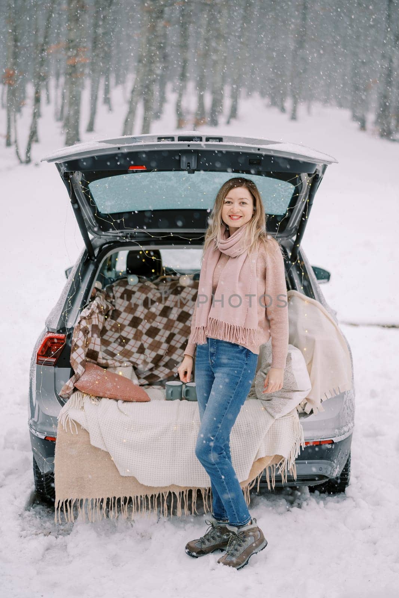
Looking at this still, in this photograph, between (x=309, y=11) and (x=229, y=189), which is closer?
(x=229, y=189)

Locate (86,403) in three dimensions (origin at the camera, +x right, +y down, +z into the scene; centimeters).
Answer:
(-64, 59, 268)

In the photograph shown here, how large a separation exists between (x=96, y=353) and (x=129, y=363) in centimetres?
32

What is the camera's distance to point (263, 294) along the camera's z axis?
237 centimetres

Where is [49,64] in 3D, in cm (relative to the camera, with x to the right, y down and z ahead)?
(-1003, -1575, 3167)

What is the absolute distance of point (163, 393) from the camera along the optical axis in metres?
3.19

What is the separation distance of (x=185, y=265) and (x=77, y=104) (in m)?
13.9

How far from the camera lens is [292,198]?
124 inches

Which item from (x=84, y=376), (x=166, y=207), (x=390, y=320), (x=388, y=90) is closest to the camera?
(x=84, y=376)

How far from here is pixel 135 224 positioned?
342 centimetres

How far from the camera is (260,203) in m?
2.46

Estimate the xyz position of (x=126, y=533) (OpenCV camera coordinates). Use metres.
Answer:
(-0.41, 1.32, 2.65)

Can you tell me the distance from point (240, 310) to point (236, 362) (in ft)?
0.85

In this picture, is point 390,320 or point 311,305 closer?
point 311,305

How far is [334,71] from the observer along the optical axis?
40344 mm

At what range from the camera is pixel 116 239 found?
136 inches

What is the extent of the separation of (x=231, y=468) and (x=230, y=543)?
380 millimetres

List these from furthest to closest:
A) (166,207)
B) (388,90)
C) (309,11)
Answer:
(309,11), (388,90), (166,207)

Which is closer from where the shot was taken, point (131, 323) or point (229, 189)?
point (229, 189)

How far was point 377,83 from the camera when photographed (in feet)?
97.3

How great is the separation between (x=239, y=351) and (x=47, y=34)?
1978cm

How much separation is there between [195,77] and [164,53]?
977 inches

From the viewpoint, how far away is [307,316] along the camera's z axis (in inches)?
114
